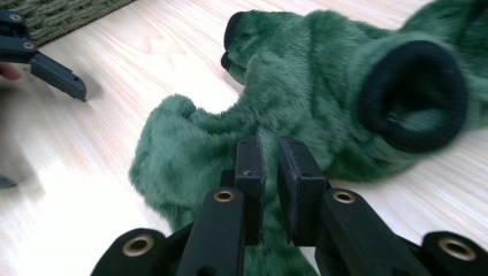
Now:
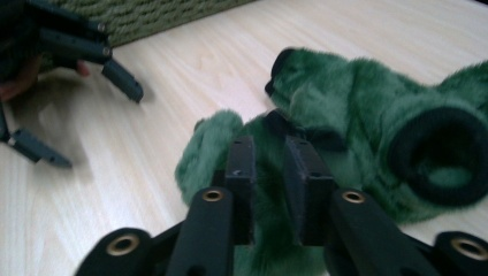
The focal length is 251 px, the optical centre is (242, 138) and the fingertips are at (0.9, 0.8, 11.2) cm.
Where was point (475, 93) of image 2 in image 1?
[438, 28]
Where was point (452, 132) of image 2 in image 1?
[420, 70]
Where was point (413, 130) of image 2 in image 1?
[380, 75]
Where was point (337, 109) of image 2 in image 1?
[298, 71]
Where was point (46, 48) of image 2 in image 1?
out of view
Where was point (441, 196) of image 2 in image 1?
[416, 142]
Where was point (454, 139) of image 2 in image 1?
[422, 78]
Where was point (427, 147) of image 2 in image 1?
[396, 92]
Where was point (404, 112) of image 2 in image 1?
[368, 58]
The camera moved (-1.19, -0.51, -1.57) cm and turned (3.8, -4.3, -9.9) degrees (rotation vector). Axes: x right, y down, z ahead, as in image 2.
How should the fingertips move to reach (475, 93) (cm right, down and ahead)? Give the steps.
In image 1: (438, 28)
Lens distortion: small
Corrected for the turn = (438, 28) rotated by (-3.8, 4.3, 9.9) degrees = (481, 79)
Disparity in y = 79 − 93 = -14 px
Pixels from centre = 79 − 138 = -59 px
Depth = (focal length × move down − pixels from centre × move ahead) / disparity = (251 × (-0.51) − (-59) × (-1.57)) / (-14) = (-128.01 − 92.63) / (-14) = -220.64 / (-14) = 15.8 cm
Right of the camera = (x − centre x) × depth / focal length = (475 − 242) × 15.8 / 251 = 14.7 cm
Down from the camera = (y − centre y) × depth / focal length = (93 − 138) × 15.8 / 251 = -2.8 cm
From the fingertips = (right, down, depth) − fingertips = (14.7, -2.8, 15.8) − (0.9, 0.8, 11.2) = (13.8, -3.6, 4.6) cm
Would the fingertips close on that exact spot? no
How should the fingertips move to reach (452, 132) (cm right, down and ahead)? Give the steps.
In image 1: (420, 70)
Lens distortion: small, but the parallax is too slight for a reliable depth
Depth by eye ≈ 12.0 cm
Right of the camera ≈ 10.2 cm
Down from the camera ≈ -0.3 cm
From the fingertips = (right, down, depth) − fingertips = (10.2, -0.3, 12.0) − (0.9, 0.8, 11.2) = (9.3, -1.1, 0.8) cm
Would the fingertips close on that exact spot? no
